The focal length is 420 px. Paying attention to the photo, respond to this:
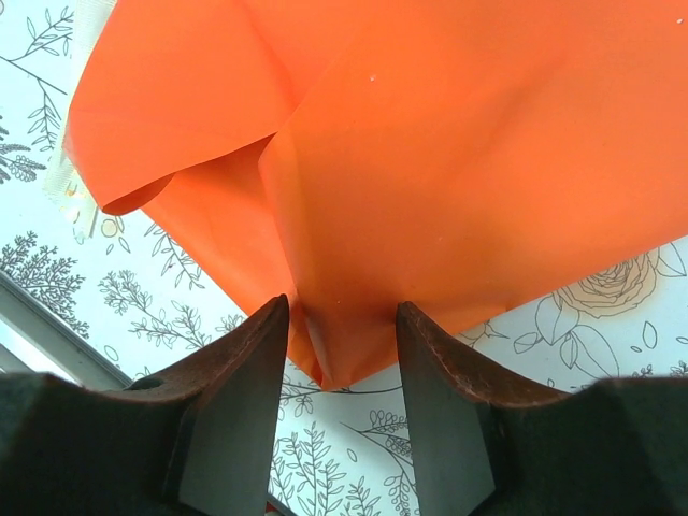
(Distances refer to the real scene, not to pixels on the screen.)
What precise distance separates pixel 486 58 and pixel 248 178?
9.0 centimetres

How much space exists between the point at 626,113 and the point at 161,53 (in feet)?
0.472

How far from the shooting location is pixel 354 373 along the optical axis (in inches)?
6.24

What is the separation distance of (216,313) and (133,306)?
36mm

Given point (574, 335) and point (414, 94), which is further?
point (574, 335)

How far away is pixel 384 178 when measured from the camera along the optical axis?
0.451 ft

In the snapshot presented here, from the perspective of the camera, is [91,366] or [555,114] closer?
[555,114]

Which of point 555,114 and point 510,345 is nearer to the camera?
point 555,114

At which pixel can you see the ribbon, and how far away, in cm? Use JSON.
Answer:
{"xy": [71, 191], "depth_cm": 17.5}

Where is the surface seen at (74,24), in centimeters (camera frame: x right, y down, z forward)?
(-11.3, -9.7, 17.4)

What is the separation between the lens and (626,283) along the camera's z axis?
15.3 cm

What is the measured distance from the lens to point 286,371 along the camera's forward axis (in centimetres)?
16.7

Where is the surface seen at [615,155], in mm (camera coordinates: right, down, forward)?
(85, -32, 132)

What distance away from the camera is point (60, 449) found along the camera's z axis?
37mm

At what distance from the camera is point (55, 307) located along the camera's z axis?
6.96 inches

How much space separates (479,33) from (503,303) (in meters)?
0.090

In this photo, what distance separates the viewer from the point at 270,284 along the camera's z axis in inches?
6.26

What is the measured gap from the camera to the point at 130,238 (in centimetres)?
17.3
